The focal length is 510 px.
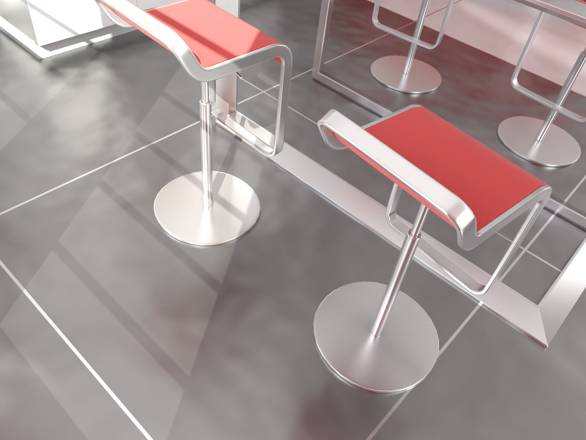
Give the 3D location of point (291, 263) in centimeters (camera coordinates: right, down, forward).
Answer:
(-1, 16, 188)

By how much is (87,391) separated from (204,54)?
3.33ft

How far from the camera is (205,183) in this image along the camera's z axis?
1929mm

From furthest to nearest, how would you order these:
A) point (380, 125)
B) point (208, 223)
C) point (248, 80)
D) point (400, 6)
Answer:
point (400, 6) → point (248, 80) → point (208, 223) → point (380, 125)

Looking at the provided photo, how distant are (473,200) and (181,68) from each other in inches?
83.4

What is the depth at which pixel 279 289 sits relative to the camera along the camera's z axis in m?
1.79

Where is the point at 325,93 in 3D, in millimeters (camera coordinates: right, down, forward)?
(175, -686, 2746)

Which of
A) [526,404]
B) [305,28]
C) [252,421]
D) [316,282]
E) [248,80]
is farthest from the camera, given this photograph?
[305,28]

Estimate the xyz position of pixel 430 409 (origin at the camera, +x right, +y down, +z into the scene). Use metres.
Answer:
(0.41, 0.57, 1.53)

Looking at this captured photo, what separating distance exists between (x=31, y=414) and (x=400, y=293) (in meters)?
1.21

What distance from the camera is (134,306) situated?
1.68m

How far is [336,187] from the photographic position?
2.16 metres

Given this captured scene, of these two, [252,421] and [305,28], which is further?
[305,28]

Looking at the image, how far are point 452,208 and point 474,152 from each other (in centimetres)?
37

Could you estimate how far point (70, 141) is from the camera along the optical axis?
2.24 metres

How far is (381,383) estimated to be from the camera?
156 centimetres

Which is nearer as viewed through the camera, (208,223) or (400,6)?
(208,223)

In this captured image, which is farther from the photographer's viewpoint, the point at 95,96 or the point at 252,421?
the point at 95,96

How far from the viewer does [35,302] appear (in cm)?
165

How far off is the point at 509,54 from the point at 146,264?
9.03 ft

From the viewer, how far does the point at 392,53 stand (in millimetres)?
3156

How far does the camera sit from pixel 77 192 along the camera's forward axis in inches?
79.8

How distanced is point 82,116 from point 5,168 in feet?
1.49
